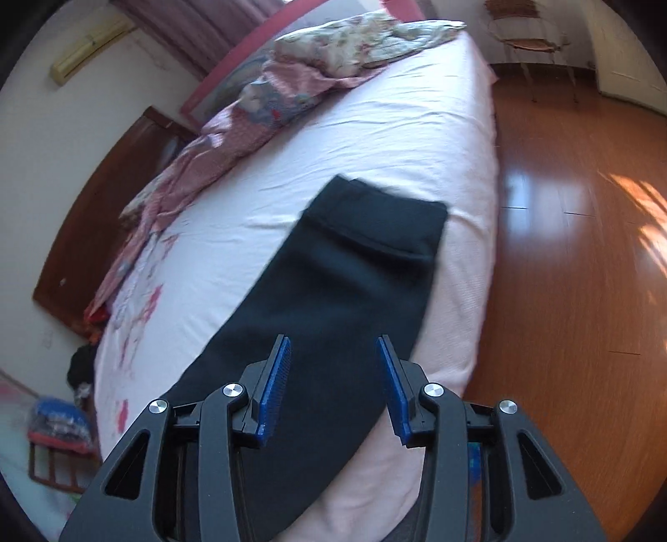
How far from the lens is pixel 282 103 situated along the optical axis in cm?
46.5

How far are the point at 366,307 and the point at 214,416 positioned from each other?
0.136 metres

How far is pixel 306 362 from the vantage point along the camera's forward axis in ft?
0.587

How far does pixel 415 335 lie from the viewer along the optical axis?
0.540 feet

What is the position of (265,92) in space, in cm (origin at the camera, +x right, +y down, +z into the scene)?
(-15.6, -42.0, 45.3)

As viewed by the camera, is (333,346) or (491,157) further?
(491,157)

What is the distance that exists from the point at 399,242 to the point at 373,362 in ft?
0.302

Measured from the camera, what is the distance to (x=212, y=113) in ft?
4.596

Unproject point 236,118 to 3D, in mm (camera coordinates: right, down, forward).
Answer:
(-244, -399, 517)

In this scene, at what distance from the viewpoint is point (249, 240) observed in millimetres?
347

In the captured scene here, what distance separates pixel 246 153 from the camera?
1.915 feet

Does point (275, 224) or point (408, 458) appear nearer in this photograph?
point (408, 458)

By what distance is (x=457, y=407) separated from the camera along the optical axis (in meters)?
0.065

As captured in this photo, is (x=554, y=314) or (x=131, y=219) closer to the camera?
(x=554, y=314)

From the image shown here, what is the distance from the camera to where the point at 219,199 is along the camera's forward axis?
1.788ft

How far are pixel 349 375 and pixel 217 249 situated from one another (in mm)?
335

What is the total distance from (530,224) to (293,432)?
80.0 centimetres
